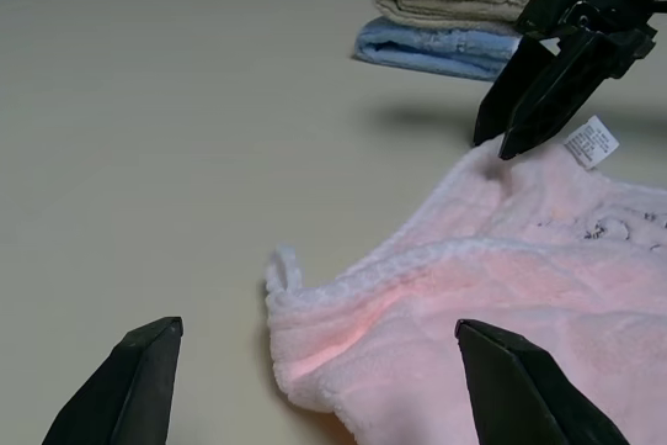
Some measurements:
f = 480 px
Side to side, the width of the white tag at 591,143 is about 2.6 cm.
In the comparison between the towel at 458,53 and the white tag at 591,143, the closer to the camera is the white tag.
